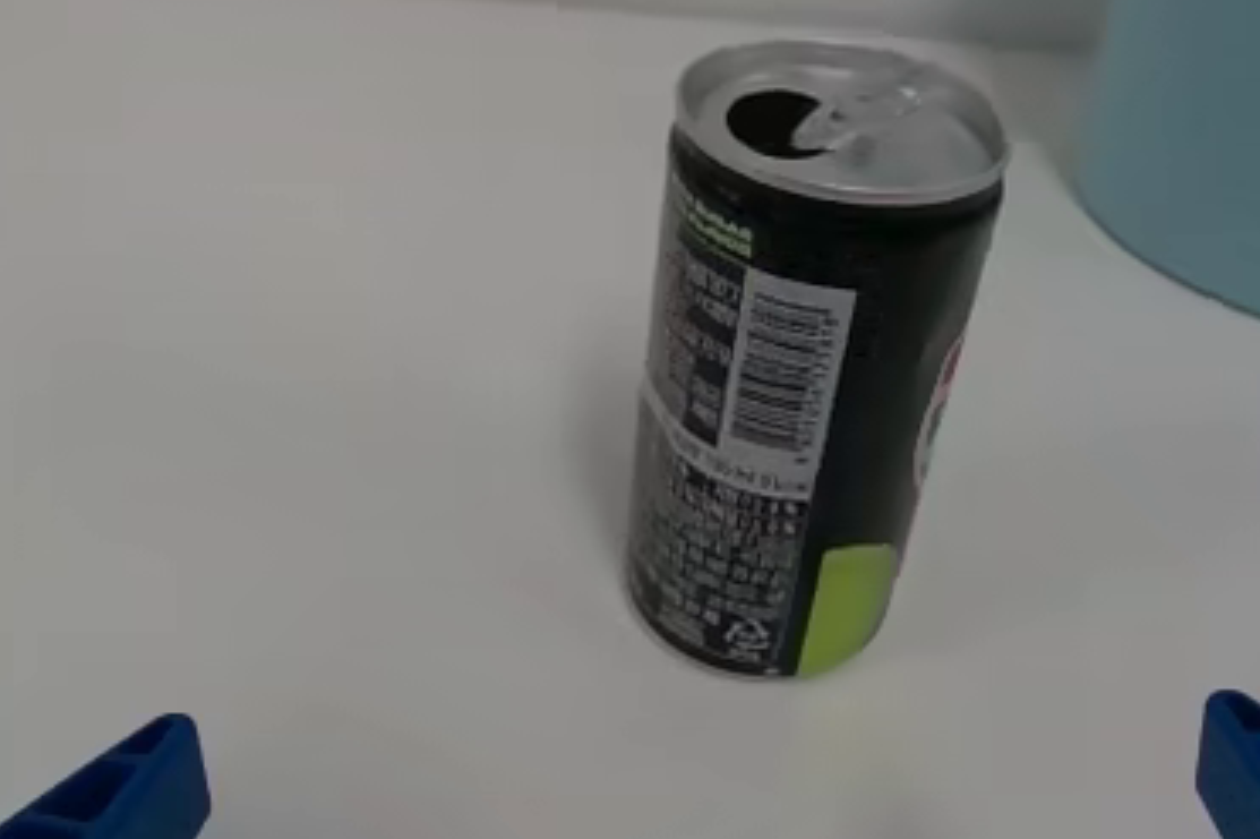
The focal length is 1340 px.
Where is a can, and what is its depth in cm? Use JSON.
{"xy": [820, 266], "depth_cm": 19.0}
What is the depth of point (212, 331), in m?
0.315
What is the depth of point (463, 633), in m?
0.244
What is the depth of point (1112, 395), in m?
0.331
